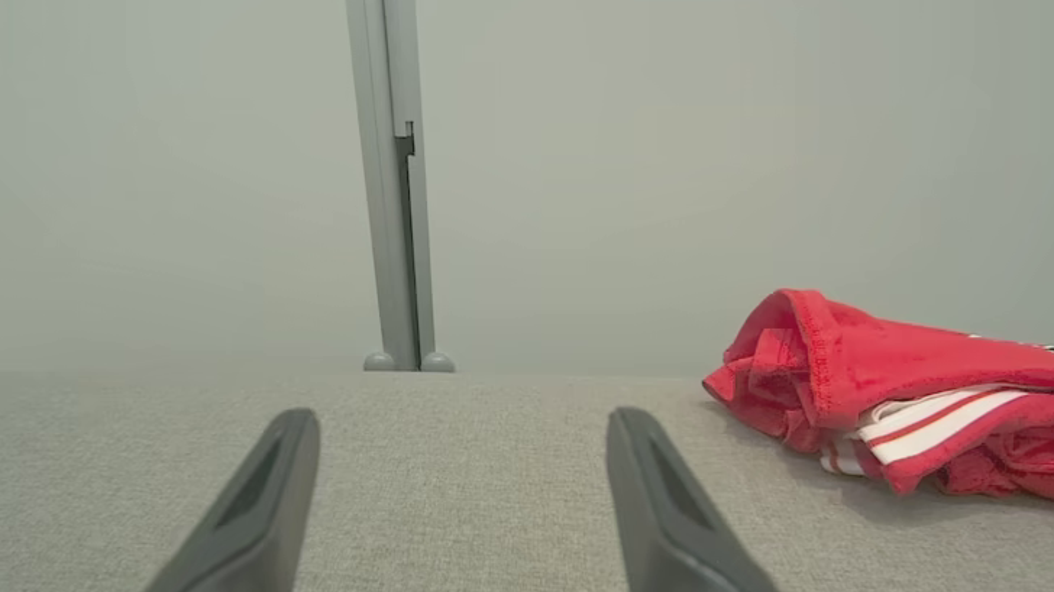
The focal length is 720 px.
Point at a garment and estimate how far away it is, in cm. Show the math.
Location: (915, 401)
Edges: (980, 492), (1015, 344)
Apparent size = √((1015 − 980)² + (492 − 344)²) = 152 px
Real size ≈ 7.2 cm
Distance from the camera = focal length × real size / apparent size = 720 × 7.2 / 152 = 34.1 cm
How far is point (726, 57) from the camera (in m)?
0.67
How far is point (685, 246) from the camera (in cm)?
75.3
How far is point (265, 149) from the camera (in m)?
0.79
